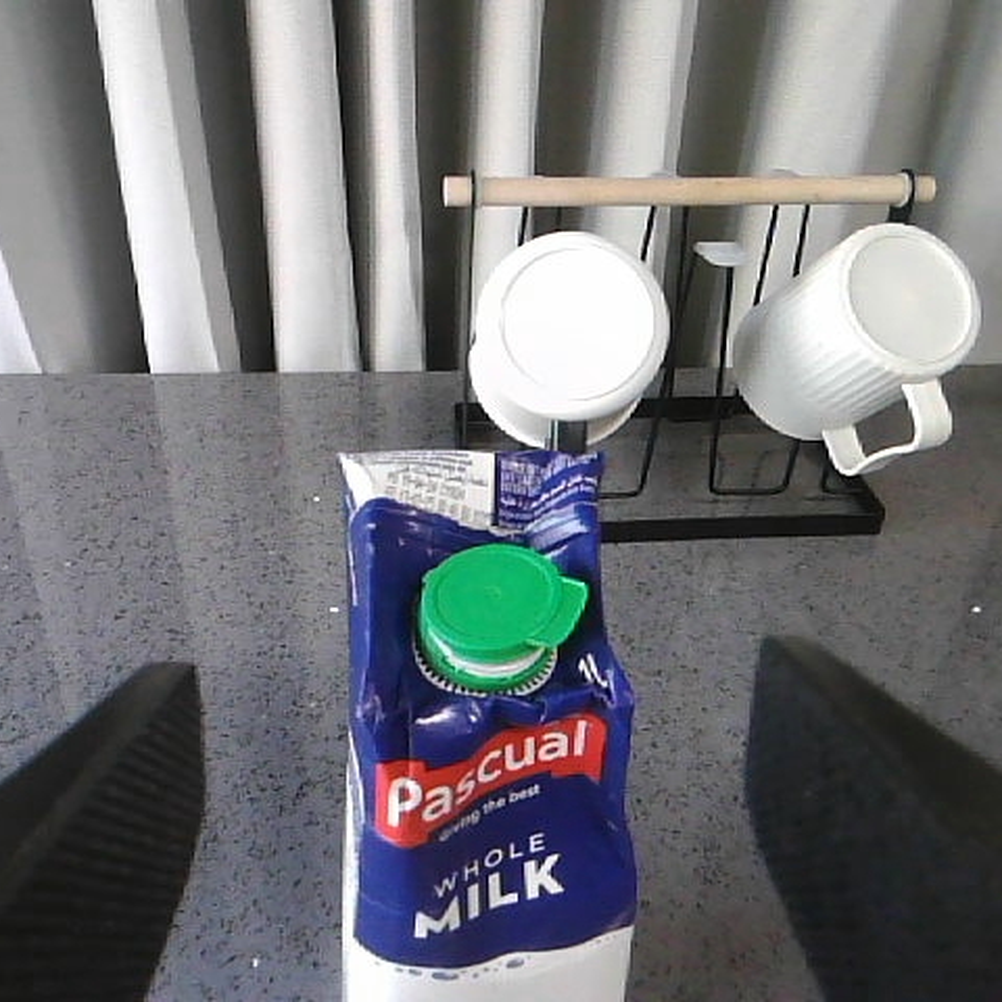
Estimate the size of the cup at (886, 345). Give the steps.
Actual size ~ 11.4 cm
Edges: (777, 429), (972, 281)
Size in the image = sqrt((972 - 777)**2 + (429 - 281)**2) = 245 px
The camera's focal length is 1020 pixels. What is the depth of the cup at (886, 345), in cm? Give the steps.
Depth = focal length * actual size / size in the image = 1020 * 11.4 / 245 = 47.5 cm
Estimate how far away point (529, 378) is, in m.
0.444
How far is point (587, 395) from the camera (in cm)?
44.4
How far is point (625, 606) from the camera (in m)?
0.501
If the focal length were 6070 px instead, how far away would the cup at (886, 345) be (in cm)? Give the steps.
Depth = focal length * actual size / size in the image = 6070 * 11.4 / 245 = 282.4 cm
